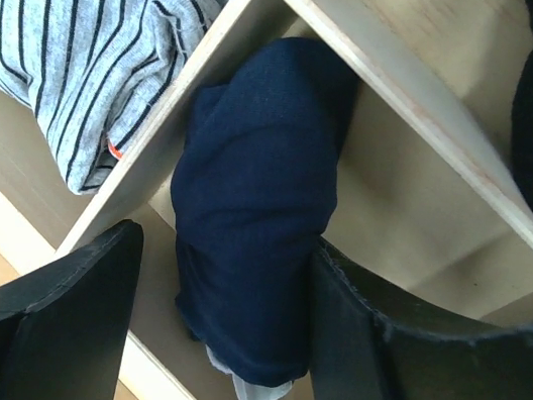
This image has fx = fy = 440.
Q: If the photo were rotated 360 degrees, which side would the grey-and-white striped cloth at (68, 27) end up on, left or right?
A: left
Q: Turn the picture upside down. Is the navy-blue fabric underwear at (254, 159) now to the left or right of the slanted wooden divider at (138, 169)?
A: left
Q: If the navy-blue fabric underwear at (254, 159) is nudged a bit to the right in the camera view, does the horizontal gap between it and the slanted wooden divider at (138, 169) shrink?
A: no
